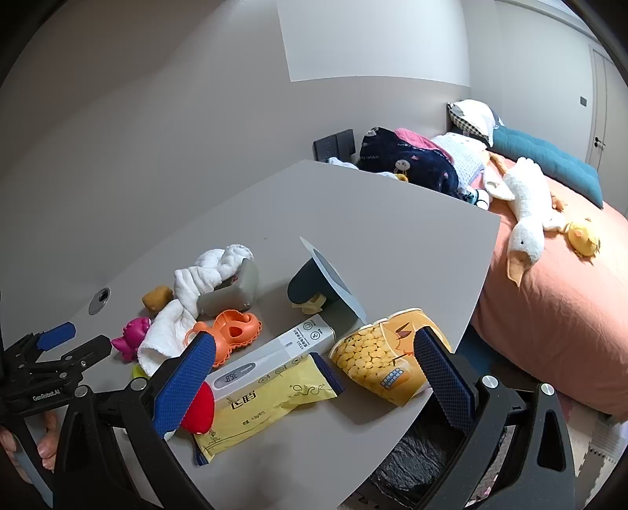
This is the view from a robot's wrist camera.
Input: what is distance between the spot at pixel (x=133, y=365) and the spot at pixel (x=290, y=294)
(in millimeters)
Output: About 225 millimeters.
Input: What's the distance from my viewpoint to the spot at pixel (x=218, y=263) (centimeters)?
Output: About 29.6 centimeters.
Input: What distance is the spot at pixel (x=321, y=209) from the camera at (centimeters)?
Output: About 40.0 centimeters.
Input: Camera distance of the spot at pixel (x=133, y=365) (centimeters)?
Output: About 21.8 centimeters.
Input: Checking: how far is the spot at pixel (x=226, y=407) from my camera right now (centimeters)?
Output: About 16.0 centimeters.
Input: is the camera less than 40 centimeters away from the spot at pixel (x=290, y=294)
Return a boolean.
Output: True
